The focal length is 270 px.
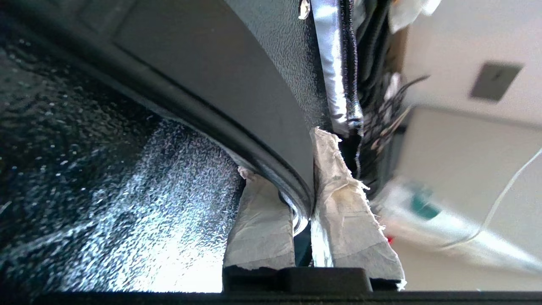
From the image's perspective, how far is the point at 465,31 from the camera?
76.6 cm

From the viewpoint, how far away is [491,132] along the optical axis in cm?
87.4

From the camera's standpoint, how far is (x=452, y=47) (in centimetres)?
80.7

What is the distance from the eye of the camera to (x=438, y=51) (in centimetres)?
83.0

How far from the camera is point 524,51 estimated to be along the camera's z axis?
26.82 inches

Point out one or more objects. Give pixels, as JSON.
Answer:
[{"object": "case", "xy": [236, 76]}]

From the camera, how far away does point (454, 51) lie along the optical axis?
0.804m

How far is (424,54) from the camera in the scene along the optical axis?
843 millimetres
